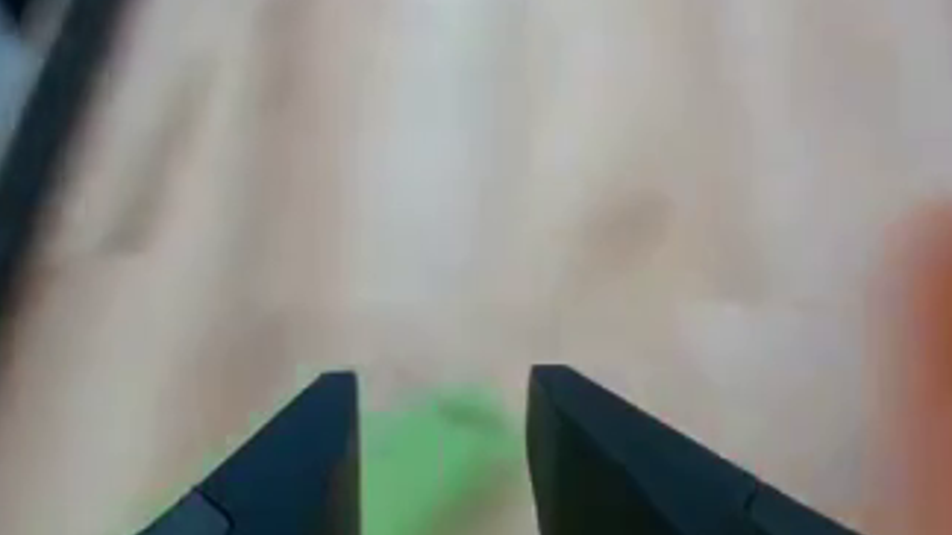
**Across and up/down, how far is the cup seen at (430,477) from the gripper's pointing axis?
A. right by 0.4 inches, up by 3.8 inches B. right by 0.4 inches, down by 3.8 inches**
B

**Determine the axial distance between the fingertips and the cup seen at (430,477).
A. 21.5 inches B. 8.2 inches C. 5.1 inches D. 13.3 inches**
C

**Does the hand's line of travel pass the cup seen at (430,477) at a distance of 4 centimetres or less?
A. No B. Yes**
A

